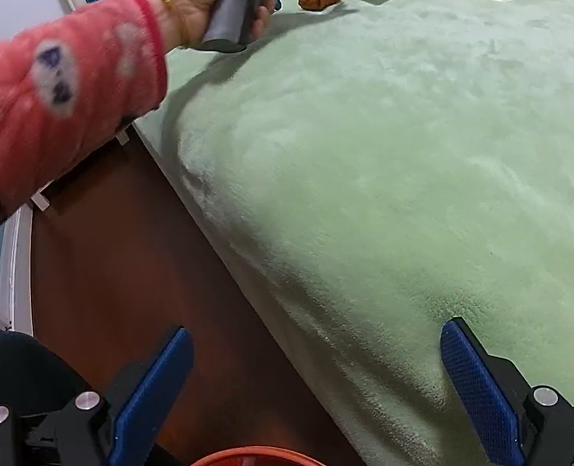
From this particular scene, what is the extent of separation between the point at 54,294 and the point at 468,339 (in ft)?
4.188

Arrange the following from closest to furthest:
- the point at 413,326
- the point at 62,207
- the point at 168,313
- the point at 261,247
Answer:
the point at 413,326, the point at 261,247, the point at 168,313, the point at 62,207

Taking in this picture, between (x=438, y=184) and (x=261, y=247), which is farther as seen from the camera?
(x=261, y=247)

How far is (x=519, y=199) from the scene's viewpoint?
0.125m

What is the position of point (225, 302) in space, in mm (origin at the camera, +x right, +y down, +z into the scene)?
(-137, 153, 760)

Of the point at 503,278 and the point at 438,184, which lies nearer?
the point at 503,278

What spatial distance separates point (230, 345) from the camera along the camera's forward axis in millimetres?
694

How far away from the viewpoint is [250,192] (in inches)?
7.64

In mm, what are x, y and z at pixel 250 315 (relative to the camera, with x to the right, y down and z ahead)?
(-78, 171, 720)

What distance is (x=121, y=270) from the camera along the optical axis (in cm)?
95.6

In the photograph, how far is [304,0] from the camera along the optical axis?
380 millimetres

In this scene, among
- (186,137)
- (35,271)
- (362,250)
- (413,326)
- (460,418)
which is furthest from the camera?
(35,271)

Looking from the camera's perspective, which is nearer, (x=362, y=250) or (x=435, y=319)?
(x=435, y=319)

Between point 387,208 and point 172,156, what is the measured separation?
0.212 metres

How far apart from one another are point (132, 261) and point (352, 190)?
0.941 meters

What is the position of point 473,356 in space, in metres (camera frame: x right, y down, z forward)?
(0.050, 0.034, 0.082)

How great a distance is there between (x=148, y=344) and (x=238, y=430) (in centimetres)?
32.4

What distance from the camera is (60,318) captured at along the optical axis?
93.6cm

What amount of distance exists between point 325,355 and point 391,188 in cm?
8.1

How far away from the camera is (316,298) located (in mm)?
148

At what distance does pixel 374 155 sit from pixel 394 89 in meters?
0.067

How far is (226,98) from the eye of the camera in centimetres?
27.1

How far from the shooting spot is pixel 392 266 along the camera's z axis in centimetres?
12.9
